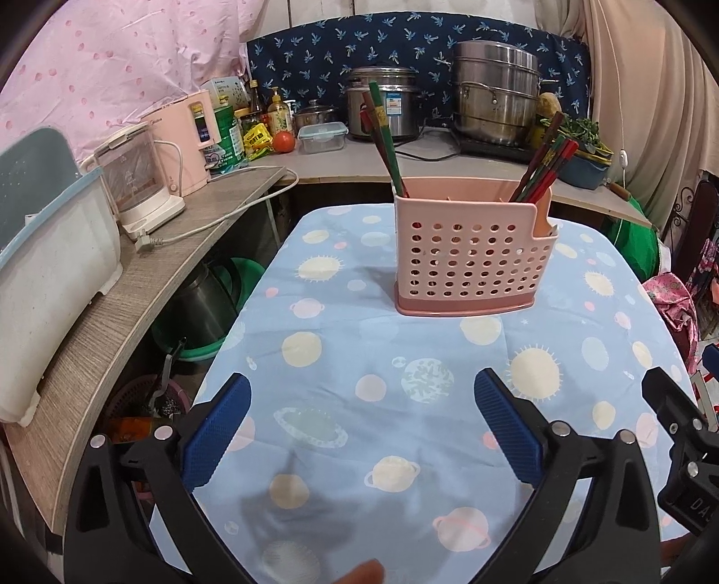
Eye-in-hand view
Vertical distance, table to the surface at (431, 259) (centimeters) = 7.8
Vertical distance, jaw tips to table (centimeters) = 13.0
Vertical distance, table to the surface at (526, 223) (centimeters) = 12.4
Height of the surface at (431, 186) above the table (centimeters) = 13.3
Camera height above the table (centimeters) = 24.4
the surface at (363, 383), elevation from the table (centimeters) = 0.0
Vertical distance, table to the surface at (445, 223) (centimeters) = 12.1
